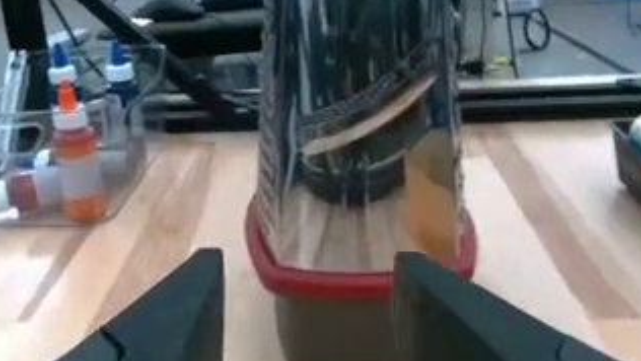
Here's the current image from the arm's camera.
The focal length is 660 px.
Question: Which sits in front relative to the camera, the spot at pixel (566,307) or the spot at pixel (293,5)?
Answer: the spot at pixel (293,5)

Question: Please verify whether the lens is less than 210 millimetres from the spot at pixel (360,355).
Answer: no

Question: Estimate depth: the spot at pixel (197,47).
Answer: ~1120 millimetres

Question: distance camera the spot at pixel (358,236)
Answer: ~326 millimetres

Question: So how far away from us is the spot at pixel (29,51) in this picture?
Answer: ~736 millimetres

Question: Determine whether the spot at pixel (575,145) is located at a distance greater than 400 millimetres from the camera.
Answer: yes

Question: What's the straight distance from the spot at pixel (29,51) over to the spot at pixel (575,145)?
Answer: ~608 millimetres

